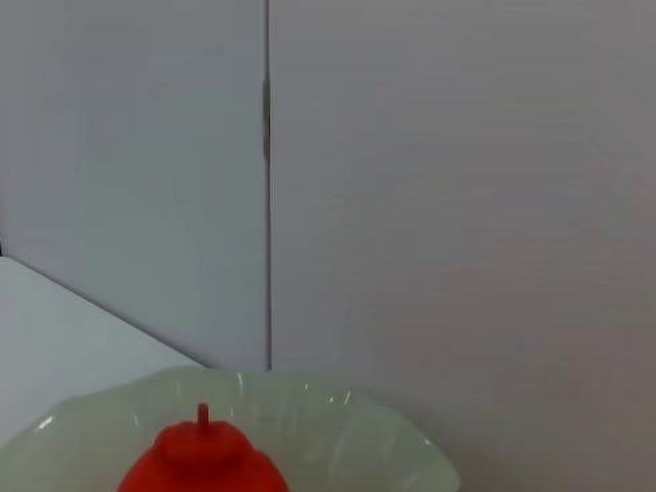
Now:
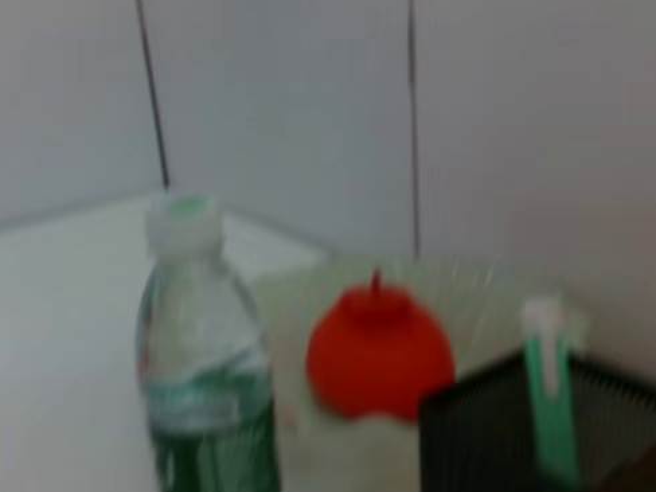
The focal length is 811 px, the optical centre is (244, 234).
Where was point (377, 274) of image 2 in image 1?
[204, 411]
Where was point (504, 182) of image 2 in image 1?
[366, 289]
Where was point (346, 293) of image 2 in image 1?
[164, 435]
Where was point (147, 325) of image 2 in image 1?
out of view
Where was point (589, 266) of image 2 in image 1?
[460, 398]
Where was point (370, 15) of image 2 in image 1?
[221, 82]
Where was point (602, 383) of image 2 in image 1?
out of view
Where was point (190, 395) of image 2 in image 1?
out of view
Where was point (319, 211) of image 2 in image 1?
[163, 300]
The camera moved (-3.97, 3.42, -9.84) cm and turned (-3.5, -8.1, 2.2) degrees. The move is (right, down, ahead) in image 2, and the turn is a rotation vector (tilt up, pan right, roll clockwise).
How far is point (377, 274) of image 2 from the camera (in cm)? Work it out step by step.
Same point in image 1: (204, 411)
Lens distortion: small
With the camera's turn undone = (204, 411) rotated by (3.5, 8.1, -2.2) degrees = (325, 359)
Parallax in y = 359 − 274 = 85 px
Pixels from centre = 359 − 234 = 125 px
Depth = (focal length × move down − pixels from centre × move ahead) ÷ parallax = (811 × 3.42 − 125 × (-9.84)) ÷ 85 = (2773.62 − (-1230)) ÷ 85 = 4003.62 ÷ 85 = 47.1 cm
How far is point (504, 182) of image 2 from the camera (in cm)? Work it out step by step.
Same point in image 1: (366, 289)
Lens distortion: small
With the camera's turn undone = (366, 289) rotated by (3.5, 8.1, -2.2) degrees = (487, 233)
Parallax in y = 233 − 182 = 51 px
Pixels from centre = 233 − 234 = -1 px
Depth = (focal length × move down − pixels from centre × move ahead) ÷ parallax = (811 × 3.42 − (-1) × (-9.84)) ÷ 51 = (2773.62 − 9.84) ÷ 51 = 2763.78 ÷ 51 = 54.2 cm
